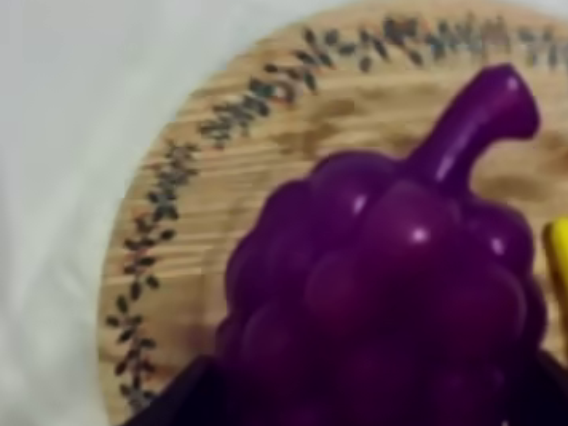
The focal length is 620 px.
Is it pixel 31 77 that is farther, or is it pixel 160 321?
pixel 31 77

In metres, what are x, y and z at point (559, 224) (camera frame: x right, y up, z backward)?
(0.117, -0.004, -0.246)

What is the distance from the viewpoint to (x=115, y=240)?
306 millimetres

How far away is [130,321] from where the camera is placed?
0.987 feet

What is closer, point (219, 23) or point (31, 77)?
point (219, 23)

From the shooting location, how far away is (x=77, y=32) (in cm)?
34.3

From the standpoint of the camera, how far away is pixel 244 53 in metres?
0.297

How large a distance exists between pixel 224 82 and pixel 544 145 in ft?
0.511

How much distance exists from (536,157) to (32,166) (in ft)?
0.894

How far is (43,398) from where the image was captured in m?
0.322

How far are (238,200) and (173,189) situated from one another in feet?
0.111

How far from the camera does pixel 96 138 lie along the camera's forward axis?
330 mm

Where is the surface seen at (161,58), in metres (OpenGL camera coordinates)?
(-0.067, 0.084, -0.325)

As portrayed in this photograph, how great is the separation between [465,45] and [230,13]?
0.124 metres

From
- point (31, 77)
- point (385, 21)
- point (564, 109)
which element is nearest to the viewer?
point (564, 109)

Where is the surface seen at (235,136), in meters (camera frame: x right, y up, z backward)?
(-0.024, 0.037, -0.297)

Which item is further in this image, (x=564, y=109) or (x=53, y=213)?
(x=53, y=213)

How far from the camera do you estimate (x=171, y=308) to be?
29.9cm

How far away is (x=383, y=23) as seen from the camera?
28.2 cm

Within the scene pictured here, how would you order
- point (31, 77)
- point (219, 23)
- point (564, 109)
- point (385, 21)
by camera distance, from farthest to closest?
1. point (31, 77)
2. point (219, 23)
3. point (385, 21)
4. point (564, 109)

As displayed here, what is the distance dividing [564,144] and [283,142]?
5.17 inches

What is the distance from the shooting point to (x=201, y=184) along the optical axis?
29.9 centimetres

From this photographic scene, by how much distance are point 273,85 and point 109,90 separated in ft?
0.330
